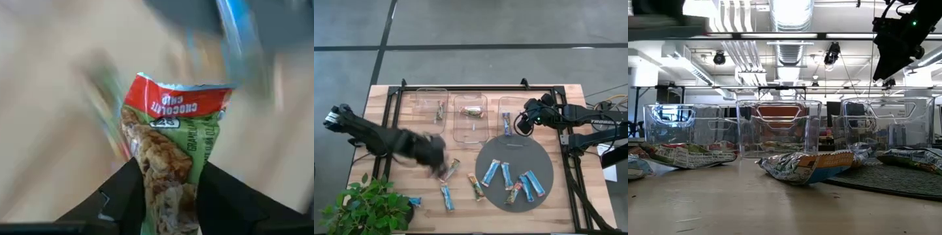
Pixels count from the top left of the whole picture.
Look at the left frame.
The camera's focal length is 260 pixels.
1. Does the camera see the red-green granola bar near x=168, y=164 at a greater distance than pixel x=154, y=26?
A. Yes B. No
B.
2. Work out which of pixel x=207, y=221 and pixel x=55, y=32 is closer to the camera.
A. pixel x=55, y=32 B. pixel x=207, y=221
B.
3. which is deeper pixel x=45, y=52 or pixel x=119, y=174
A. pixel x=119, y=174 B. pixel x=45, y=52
B.
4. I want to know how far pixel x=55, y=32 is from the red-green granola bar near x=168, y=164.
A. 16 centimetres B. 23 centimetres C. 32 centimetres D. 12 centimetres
B.
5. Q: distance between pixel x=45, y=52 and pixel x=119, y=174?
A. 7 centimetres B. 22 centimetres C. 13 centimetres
B.
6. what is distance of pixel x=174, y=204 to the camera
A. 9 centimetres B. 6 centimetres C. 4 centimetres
A.
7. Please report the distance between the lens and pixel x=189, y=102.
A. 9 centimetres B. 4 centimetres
A.
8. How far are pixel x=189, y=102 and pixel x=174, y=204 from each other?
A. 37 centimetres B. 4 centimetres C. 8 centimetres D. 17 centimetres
B.
